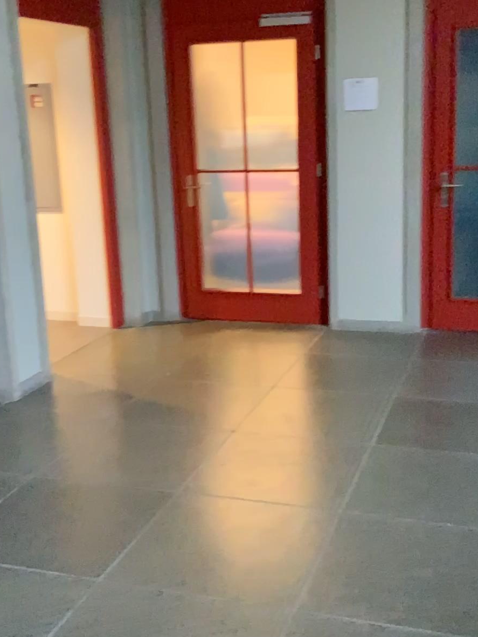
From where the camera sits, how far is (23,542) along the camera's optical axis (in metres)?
3.21

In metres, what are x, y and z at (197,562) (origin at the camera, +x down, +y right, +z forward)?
(0.85, -0.14, 3.02)

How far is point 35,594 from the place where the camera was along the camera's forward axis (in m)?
2.87

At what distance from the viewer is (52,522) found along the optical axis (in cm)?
336

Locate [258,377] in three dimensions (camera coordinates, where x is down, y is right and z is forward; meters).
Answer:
(0.34, 0.11, 4.93)

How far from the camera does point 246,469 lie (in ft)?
12.3

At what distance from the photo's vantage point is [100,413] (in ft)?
14.6

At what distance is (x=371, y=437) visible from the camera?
4029 millimetres

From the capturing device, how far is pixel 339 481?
3.59 metres

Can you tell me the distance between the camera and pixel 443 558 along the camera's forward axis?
9.76 feet

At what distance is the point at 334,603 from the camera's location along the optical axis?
9.02 ft

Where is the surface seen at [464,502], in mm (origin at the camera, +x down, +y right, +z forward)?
(721, 884, 3363)
